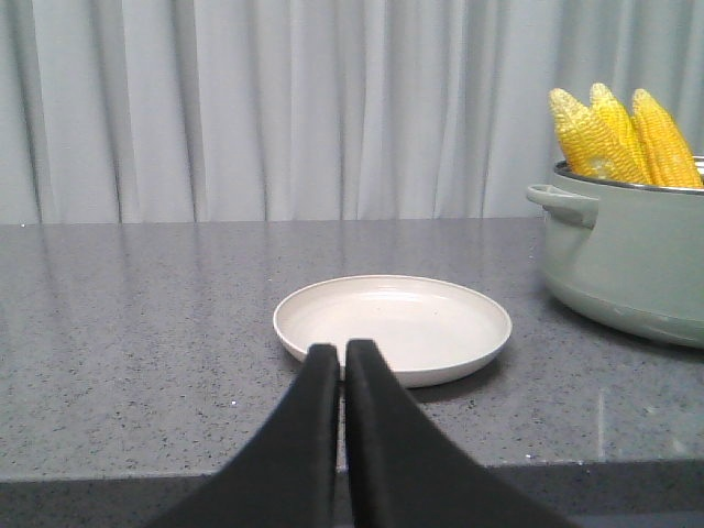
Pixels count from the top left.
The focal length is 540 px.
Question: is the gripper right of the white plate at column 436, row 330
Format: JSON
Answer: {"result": false}

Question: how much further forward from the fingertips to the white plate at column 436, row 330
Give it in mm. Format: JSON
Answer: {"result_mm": 311}

